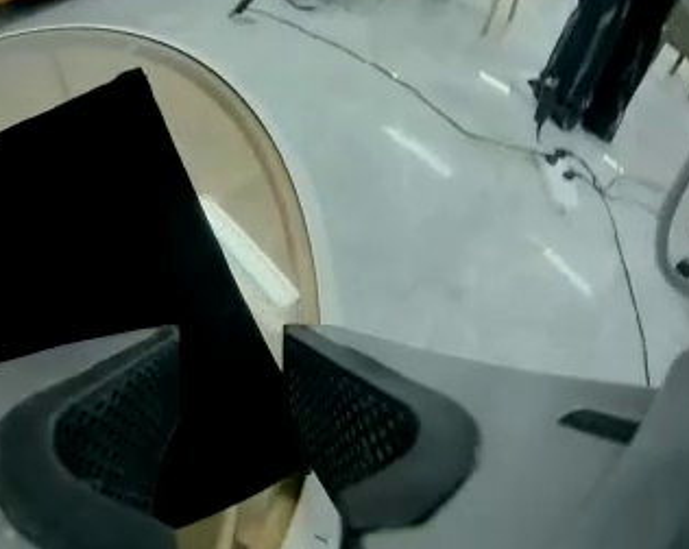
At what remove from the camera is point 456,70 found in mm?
1114

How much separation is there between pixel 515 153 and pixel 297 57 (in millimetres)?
769

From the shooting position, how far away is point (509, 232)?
0.835m

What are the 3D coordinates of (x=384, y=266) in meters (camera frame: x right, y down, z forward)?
(0.083, -0.015, 0.718)

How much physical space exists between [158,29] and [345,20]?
2.626 feet

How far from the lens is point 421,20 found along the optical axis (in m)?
1.258

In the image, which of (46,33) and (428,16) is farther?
(428,16)

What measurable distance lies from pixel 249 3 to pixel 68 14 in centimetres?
91.4

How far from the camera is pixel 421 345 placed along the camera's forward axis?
67.3cm

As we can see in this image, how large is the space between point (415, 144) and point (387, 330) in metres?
0.513

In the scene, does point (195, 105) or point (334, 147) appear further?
point (334, 147)

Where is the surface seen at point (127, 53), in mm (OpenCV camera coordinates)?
(-198, -203, 213)

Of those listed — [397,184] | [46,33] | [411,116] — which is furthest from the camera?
[411,116]

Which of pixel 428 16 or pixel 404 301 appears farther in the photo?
pixel 428 16

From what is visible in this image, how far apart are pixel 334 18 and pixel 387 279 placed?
1134 millimetres

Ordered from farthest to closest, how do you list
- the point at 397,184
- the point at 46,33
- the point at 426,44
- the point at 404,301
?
the point at 426,44 → the point at 397,184 → the point at 404,301 → the point at 46,33

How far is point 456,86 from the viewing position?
1065 mm

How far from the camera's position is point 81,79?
9.10 inches

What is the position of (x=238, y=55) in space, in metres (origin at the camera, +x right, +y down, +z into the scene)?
(-0.323, -0.729, 0.897)

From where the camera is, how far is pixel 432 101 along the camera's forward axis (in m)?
0.994

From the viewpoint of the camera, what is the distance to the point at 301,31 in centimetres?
103.1

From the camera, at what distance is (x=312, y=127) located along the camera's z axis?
827 millimetres

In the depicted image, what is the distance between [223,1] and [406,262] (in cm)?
135.0
